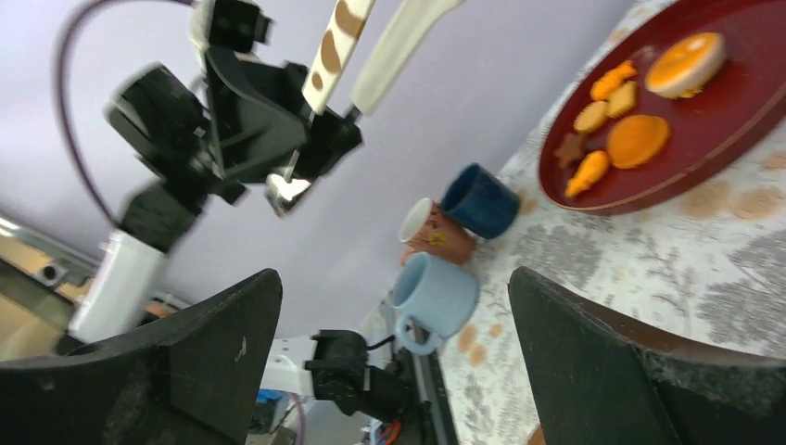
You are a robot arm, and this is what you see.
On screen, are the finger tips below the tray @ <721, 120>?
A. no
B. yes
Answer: B
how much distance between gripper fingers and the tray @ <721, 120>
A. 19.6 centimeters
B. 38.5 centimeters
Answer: B
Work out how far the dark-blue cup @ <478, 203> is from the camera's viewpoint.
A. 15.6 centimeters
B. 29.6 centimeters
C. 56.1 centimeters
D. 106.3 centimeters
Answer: C
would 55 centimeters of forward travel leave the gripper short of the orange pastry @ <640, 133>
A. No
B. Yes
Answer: A
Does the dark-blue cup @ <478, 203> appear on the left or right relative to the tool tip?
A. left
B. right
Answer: B
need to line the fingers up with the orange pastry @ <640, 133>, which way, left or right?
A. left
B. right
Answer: B
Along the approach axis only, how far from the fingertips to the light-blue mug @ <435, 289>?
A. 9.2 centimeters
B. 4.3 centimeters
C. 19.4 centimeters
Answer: C
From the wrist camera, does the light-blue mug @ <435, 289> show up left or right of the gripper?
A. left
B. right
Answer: B
